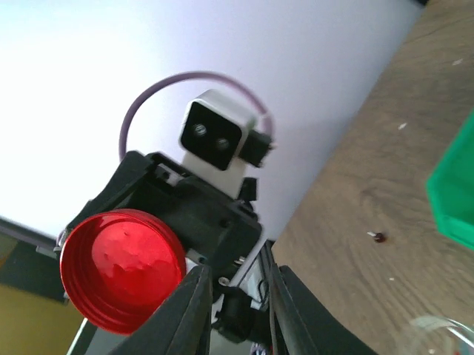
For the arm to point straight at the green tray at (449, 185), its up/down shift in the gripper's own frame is 6.3 cm down.
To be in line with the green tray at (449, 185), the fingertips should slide 22.1 cm to the right.
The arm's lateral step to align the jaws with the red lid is 6.1 cm to the left.
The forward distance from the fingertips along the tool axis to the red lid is 4.4 cm.
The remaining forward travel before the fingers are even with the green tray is 20.0 cm.
